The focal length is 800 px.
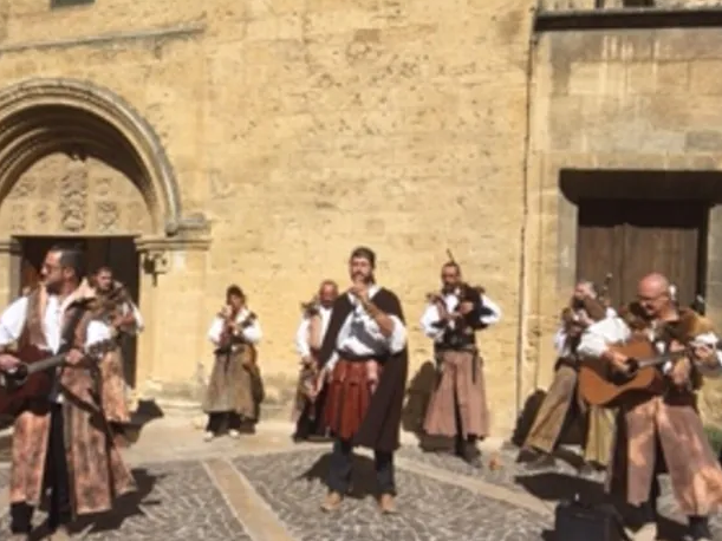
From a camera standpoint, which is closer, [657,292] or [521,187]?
[657,292]

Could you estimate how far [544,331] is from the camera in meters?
7.95

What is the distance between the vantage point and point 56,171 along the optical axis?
10.5m

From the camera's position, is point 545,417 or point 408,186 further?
point 408,186

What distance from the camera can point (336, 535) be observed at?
500 cm

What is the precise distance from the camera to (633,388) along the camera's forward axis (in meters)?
4.71

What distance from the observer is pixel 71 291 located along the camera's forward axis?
15.2 feet

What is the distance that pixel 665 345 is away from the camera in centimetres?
477

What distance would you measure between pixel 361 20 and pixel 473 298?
3419 mm

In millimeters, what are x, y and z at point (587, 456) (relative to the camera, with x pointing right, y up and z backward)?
(1850, -1518, -6535)

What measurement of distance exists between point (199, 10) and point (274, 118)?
166 cm

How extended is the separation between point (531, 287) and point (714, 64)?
2.70 meters

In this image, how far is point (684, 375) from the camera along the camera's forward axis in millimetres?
4686

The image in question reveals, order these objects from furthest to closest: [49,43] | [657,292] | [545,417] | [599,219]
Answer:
[49,43], [599,219], [545,417], [657,292]

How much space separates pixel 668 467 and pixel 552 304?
11.0 feet

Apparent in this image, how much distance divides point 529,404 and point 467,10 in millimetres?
4044

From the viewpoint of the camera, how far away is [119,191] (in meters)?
10.1

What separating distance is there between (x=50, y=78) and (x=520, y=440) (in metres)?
6.96

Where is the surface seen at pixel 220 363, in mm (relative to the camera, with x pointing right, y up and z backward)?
(-1427, -942, -8098)

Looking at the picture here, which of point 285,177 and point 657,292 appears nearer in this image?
point 657,292

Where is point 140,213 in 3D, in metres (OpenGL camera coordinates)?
(-2.77, 0.72, -10.00)

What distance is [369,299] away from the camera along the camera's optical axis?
530 cm

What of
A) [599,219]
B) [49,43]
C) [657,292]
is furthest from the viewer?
[49,43]
